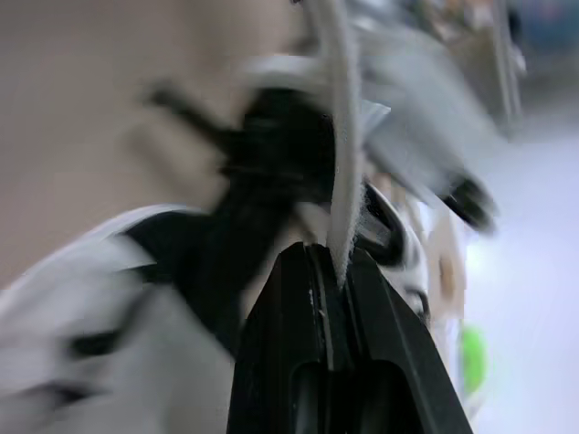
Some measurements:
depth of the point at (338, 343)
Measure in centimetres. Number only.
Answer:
6.1
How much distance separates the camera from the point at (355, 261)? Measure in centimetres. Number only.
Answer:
7.5
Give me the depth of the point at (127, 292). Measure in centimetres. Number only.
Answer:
12.3
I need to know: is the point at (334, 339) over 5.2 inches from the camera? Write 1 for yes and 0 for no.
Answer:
0
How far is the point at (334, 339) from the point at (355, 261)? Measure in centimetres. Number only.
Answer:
1.9
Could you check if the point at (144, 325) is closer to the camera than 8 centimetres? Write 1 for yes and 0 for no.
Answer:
0
